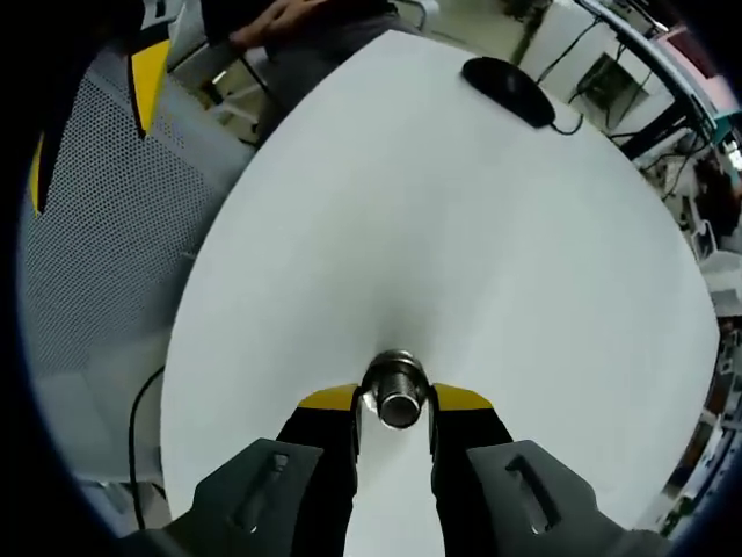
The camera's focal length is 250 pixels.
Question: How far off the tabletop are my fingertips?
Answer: roughly 1.3 inches

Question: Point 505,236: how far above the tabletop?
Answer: roughly 0.0 inches

